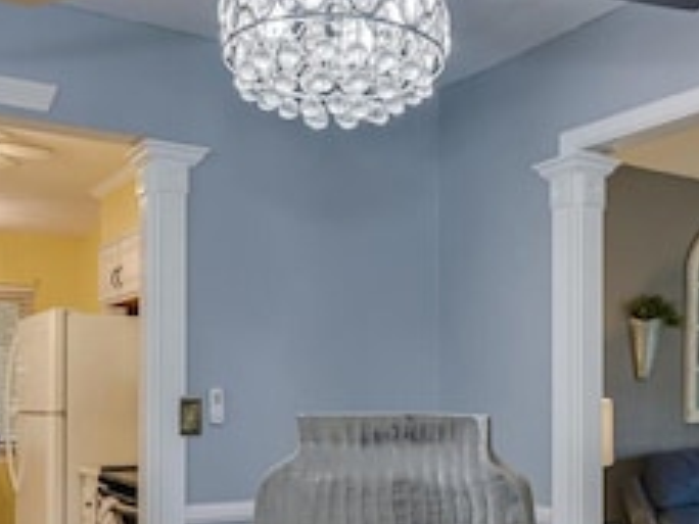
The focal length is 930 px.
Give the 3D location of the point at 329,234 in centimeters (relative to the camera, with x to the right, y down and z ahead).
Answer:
(-6, -8, 341)

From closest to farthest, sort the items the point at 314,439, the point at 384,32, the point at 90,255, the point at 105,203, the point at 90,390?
the point at 314,439
the point at 384,32
the point at 90,390
the point at 105,203
the point at 90,255

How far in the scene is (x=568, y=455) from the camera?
2.86m

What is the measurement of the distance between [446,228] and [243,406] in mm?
1027

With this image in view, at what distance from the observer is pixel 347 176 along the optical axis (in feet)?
11.4

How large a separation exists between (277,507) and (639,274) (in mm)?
3992

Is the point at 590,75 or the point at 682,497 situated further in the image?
the point at 682,497

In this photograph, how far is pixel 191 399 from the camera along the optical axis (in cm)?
307

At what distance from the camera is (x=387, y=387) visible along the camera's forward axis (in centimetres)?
342

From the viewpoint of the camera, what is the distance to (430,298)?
140 inches

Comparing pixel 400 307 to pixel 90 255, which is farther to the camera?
pixel 90 255

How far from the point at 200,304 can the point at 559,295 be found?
1185 mm

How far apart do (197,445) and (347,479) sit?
215cm

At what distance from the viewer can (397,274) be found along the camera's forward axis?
11.5ft

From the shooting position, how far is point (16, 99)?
295cm

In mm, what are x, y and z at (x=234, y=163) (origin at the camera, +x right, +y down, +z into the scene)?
(-375, -315, 3281)

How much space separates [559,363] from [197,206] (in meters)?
1.30

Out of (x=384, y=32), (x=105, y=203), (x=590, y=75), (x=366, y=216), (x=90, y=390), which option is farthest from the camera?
(x=105, y=203)

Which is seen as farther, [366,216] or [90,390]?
[90,390]

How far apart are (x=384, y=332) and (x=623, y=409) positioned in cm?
167

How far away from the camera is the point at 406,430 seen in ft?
3.35

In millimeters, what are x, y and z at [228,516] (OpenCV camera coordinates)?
(-398, 864, 3087)

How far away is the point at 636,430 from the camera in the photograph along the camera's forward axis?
4.48 metres
